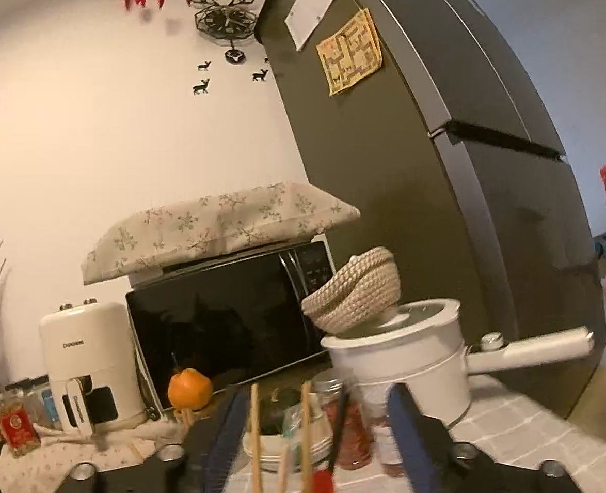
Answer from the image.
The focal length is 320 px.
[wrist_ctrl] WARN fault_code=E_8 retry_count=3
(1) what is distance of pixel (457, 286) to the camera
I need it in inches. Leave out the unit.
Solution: 24.3
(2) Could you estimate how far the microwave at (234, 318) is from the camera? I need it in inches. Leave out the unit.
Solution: 23.9
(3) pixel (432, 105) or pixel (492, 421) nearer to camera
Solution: pixel (492, 421)
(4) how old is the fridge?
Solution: Can't tell from a photo
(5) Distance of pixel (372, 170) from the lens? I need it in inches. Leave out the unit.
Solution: 31.6
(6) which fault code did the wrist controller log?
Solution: E_8
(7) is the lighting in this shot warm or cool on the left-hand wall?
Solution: Warm, yellowish
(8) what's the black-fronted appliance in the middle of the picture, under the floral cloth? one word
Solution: Microwave
